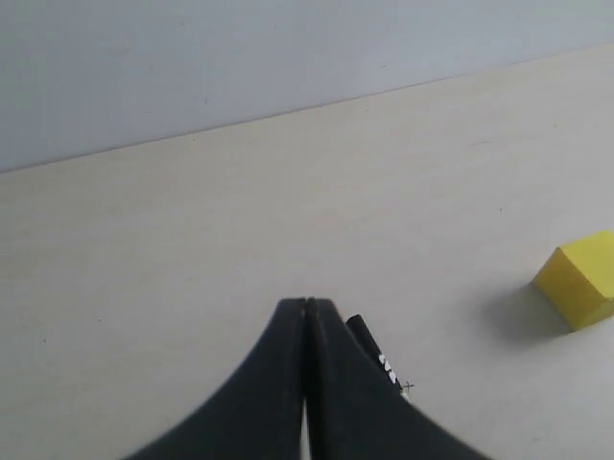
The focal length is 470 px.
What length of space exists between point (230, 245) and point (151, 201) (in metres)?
0.112

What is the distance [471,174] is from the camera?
575 mm

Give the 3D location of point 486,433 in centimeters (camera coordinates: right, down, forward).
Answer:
(14.5, 17.9, 38.0)

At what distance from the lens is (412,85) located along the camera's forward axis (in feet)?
2.257

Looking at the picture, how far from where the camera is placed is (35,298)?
447 mm

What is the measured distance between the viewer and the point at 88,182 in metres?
0.546

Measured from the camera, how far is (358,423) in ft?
0.220

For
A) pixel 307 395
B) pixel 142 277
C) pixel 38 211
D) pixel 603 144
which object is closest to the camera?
pixel 307 395

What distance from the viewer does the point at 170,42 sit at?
0.498 meters

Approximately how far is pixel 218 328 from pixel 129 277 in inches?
4.23

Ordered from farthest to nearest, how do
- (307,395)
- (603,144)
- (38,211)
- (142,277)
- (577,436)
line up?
(603,144)
(38,211)
(142,277)
(577,436)
(307,395)

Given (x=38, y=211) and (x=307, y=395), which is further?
(x=38, y=211)

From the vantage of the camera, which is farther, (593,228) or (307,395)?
(593,228)

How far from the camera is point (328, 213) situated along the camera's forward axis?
1.732 feet

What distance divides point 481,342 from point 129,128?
445 mm

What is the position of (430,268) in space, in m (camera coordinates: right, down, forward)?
(0.128, 0.061, 0.482)

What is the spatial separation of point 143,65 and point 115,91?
44 millimetres

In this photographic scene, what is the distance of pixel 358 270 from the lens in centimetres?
47.8

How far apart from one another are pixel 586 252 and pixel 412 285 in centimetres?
15.6

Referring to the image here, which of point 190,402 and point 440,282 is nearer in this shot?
point 190,402

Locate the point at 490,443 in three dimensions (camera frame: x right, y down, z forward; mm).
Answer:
(146, 184, 375)

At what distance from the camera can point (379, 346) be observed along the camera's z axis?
42.5cm

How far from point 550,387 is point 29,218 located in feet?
1.749
